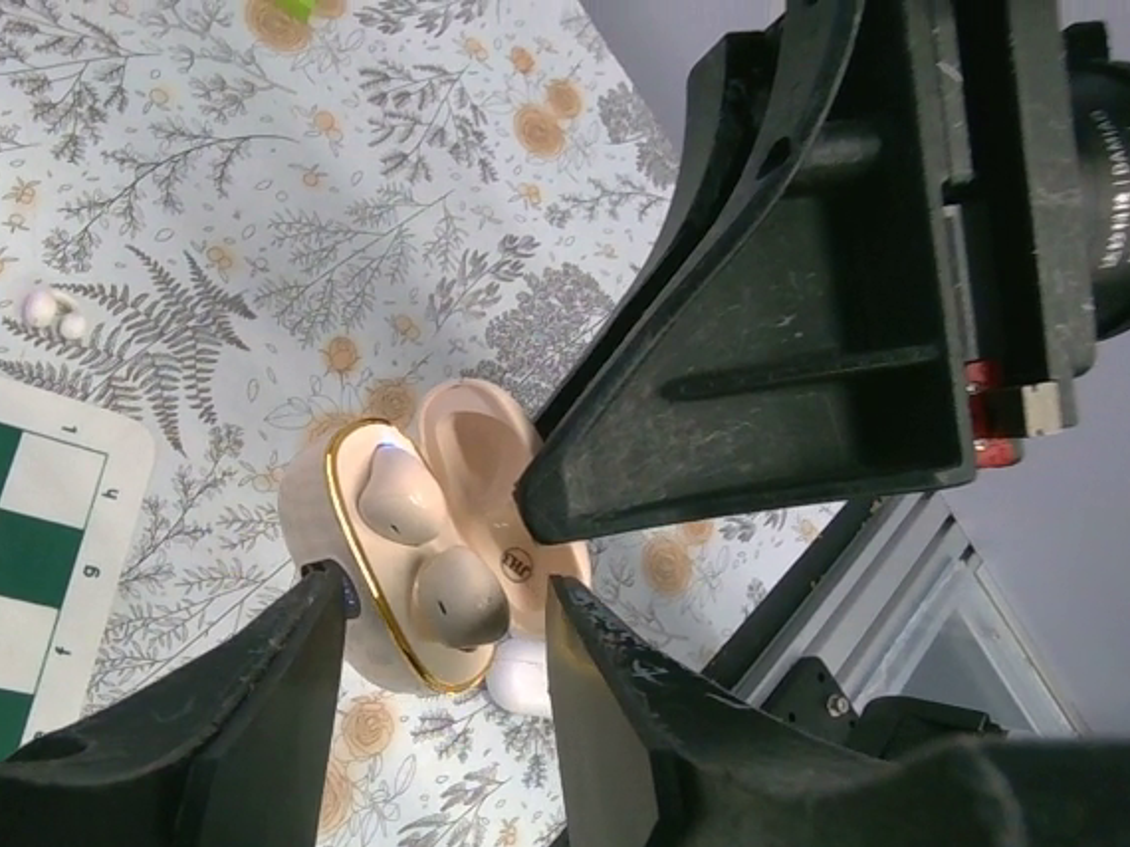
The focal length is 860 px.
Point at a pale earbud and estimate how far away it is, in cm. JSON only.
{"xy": [399, 500], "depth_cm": 14.6}
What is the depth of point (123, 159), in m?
0.44
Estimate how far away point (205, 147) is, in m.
0.46
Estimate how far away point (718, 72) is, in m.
0.19
